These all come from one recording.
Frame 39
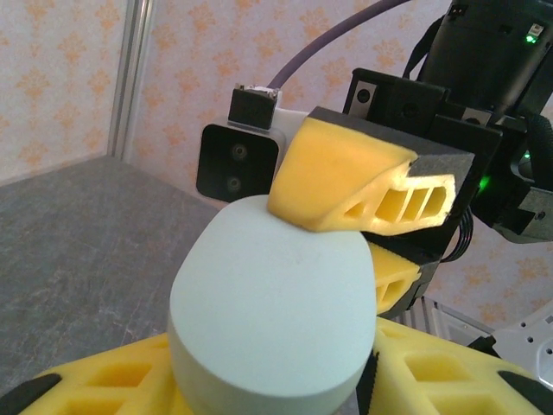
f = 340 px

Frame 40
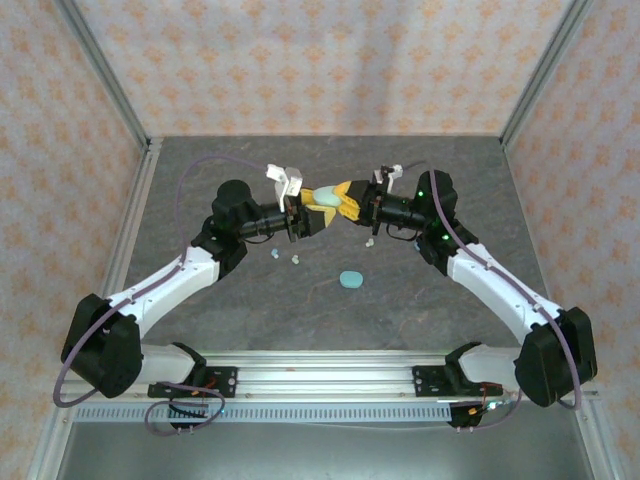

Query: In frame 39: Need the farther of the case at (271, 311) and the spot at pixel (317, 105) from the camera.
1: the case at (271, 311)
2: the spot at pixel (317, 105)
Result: 2: the spot at pixel (317, 105)
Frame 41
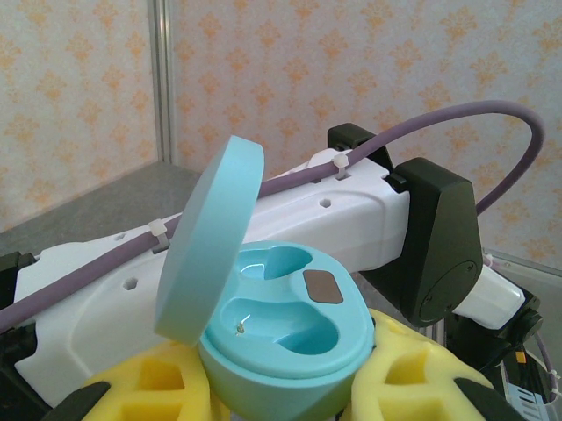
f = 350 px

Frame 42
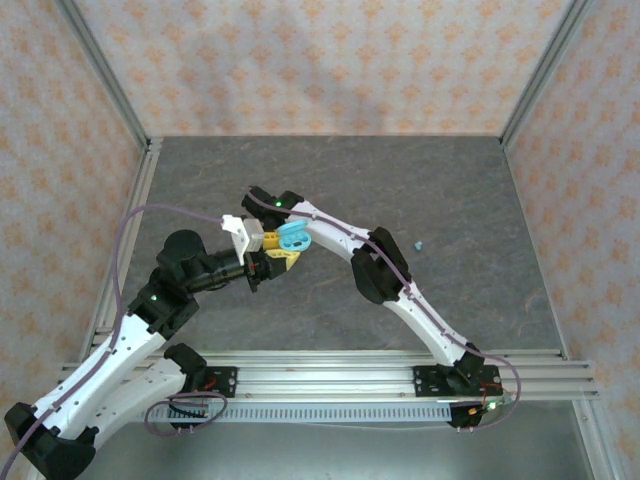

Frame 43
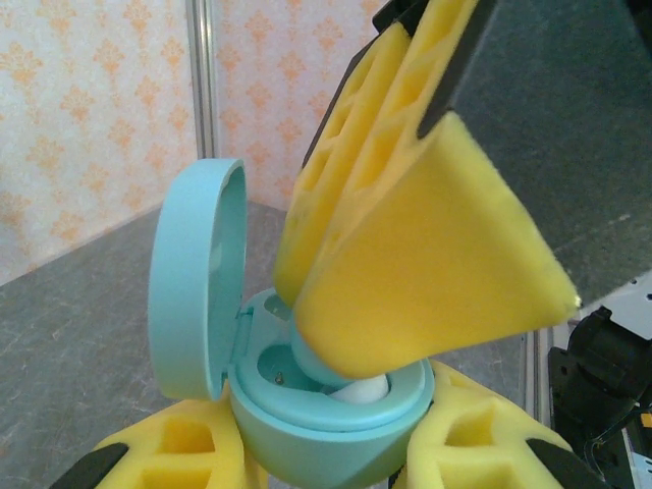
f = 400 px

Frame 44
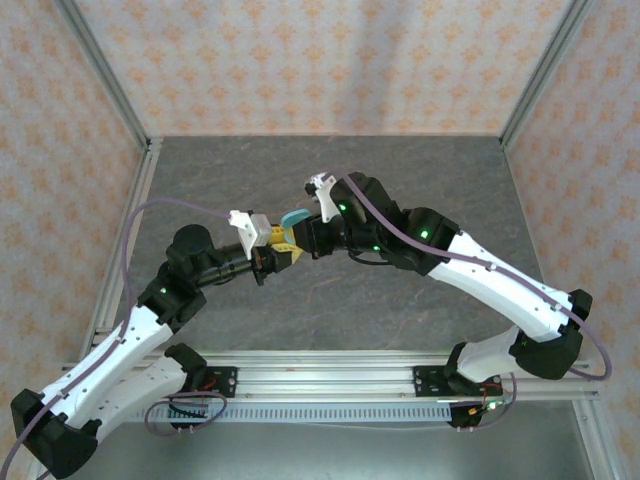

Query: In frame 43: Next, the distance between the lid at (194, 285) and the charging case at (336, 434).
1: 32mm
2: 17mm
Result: 1: 32mm
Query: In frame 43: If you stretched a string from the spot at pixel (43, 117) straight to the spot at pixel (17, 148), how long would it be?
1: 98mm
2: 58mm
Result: 2: 58mm
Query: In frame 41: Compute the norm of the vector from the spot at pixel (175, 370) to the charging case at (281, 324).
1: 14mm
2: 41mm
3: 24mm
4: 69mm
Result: 3: 24mm
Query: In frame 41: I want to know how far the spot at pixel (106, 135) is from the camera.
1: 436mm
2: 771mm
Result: 2: 771mm
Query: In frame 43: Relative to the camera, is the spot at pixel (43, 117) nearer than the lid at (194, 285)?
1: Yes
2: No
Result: 2: No
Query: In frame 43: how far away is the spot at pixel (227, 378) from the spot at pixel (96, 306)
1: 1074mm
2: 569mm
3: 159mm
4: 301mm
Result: 2: 569mm
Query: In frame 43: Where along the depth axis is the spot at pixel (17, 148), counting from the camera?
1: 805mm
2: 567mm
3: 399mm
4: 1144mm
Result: 2: 567mm
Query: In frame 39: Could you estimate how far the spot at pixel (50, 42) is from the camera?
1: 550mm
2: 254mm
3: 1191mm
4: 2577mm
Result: 1: 550mm
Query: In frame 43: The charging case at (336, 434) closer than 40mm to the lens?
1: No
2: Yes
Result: 1: No
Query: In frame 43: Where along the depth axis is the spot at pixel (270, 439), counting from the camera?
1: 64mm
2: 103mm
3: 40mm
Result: 1: 64mm
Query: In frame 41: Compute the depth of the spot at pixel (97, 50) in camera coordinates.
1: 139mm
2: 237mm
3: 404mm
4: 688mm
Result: 4: 688mm
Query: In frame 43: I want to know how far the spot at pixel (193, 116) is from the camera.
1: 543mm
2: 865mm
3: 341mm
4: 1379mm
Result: 2: 865mm
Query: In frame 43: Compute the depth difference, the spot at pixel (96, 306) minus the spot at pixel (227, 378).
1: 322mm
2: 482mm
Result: 2: 482mm
